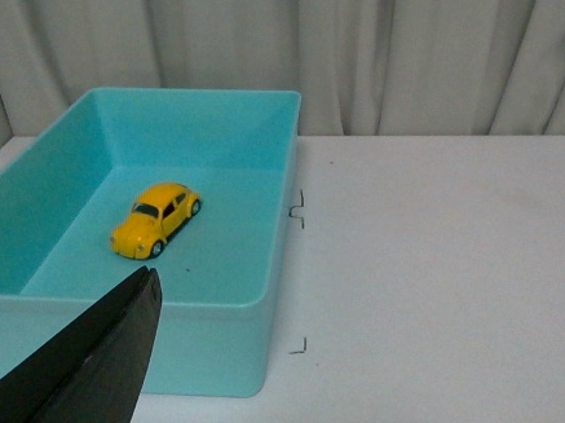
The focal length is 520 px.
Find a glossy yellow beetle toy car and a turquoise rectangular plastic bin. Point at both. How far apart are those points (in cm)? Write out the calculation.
Glossy yellow beetle toy car: pixel (163, 207), depth ≈ 47.1 cm
Turquoise rectangular plastic bin: pixel (22, 259), depth ≈ 43.5 cm
Difference across the image ≈ 11.8 cm
Depth difference = 47.1 - 43.5 = 3.6 cm
Distance = √(difference across the image² + depth difference²) = √(11.8² + 3.6²) = 12.3 cm
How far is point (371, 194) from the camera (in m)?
0.583
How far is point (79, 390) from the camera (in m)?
0.072
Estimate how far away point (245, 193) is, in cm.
57.2
